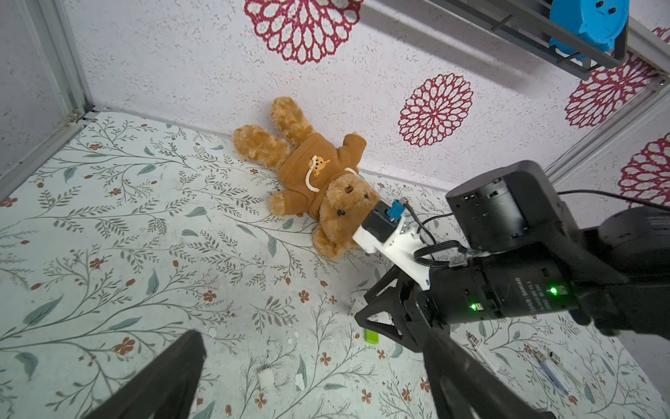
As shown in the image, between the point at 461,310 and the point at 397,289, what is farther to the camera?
the point at 397,289

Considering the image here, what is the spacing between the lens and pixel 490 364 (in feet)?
1.276

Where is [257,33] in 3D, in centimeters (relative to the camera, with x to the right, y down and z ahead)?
(-14.3, -30.2, 42.3)

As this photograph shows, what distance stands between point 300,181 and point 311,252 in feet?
0.396

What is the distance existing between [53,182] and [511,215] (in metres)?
0.559

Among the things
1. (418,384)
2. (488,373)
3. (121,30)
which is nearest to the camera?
(488,373)

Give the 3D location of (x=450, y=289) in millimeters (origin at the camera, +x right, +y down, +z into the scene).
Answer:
(110, 73, 237)

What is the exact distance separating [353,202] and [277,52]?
314mm

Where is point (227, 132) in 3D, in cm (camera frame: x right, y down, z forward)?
(-25.2, -16.8, 53.5)

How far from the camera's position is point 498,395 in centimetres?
6.4

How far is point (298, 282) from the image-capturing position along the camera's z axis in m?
0.359

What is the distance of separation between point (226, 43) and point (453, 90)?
0.486 meters

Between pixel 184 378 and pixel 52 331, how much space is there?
28.7 centimetres

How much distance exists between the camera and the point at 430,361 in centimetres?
9.3

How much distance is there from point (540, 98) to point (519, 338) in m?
0.514

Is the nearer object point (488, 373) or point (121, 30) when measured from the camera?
point (488, 373)

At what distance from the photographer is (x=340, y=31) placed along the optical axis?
44.2 centimetres

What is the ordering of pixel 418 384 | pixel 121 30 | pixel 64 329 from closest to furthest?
pixel 64 329, pixel 418 384, pixel 121 30

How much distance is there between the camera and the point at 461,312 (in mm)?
231

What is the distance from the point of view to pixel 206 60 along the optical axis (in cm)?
43.5

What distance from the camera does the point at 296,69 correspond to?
1.553 ft

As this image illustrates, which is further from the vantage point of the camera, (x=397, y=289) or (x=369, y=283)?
(x=369, y=283)

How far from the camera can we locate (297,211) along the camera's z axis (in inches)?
16.74
